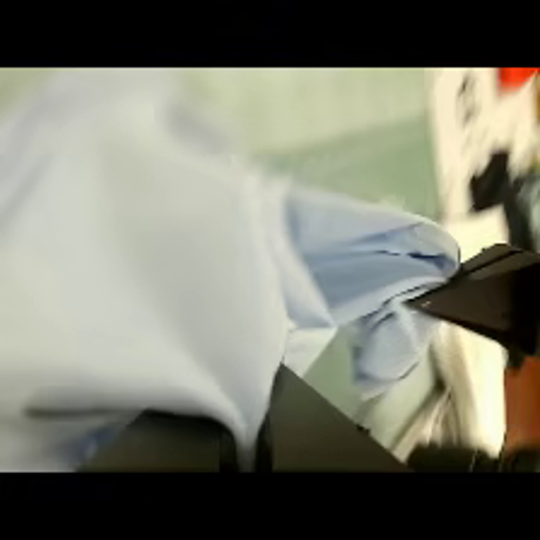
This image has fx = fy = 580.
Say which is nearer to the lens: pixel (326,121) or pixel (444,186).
Of the two, pixel (326,121) and pixel (444,186), the one nearest the camera is pixel (326,121).
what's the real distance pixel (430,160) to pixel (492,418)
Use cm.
Pixel (492,418) lies at a distance from pixel (430,160) of about 37.8 centimeters.
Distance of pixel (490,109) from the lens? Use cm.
The camera sees pixel (490,109) at a depth of 103.5 centimeters.
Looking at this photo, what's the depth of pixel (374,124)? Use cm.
Pixel (374,124) has a depth from the camera of 67.2 centimeters.
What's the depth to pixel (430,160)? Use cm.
The estimated depth of pixel (430,160) from the camera is 80.8 centimeters.
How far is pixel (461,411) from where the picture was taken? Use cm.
Seen from the camera, pixel (461,411) lies at a depth of 76.7 centimeters.
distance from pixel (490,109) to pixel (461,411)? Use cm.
The Euclidean distance from pixel (490,109) to pixel (461,411) measures 56.9 centimeters.
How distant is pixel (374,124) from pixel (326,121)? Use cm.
The direct distance between pixel (326,121) and pixel (374,124) works out to 11.2 centimeters.
